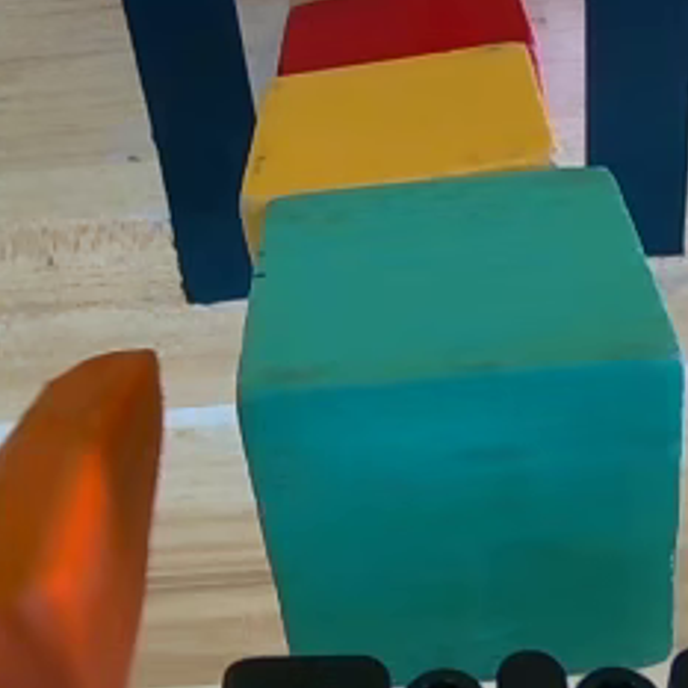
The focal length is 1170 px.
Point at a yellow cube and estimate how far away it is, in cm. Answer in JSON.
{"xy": [447, 113], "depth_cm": 15.2}
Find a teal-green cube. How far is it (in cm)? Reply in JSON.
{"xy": [459, 358], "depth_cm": 10.9}
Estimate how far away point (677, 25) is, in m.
0.21
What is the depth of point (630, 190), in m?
0.23
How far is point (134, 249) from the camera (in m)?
0.23
